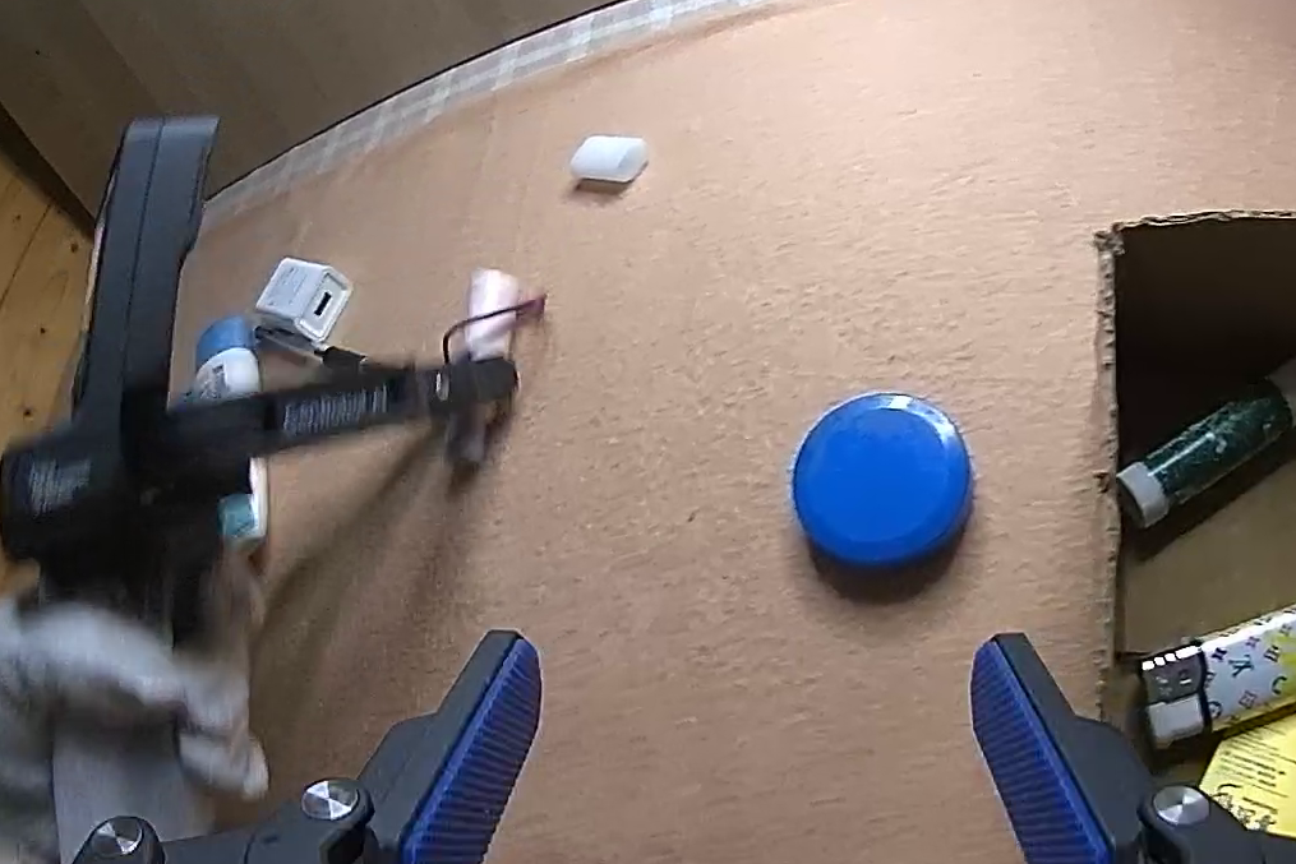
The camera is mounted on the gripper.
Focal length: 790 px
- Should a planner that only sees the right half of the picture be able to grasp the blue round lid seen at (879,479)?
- yes
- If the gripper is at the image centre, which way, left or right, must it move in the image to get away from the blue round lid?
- left
